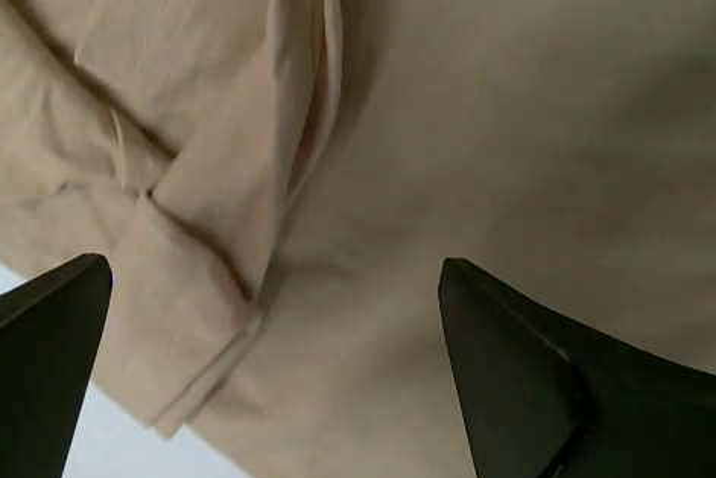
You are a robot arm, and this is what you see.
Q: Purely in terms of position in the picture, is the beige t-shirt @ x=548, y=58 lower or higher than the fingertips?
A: The beige t-shirt @ x=548, y=58 is higher in the picture.
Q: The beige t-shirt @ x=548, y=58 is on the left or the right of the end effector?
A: Right, that's it.
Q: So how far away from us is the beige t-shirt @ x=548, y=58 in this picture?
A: Roughly 14.8 cm from the viewpoint.
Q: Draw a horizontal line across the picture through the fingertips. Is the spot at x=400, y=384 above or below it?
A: The spot at x=400, y=384 appears below the fingertips in the picture.
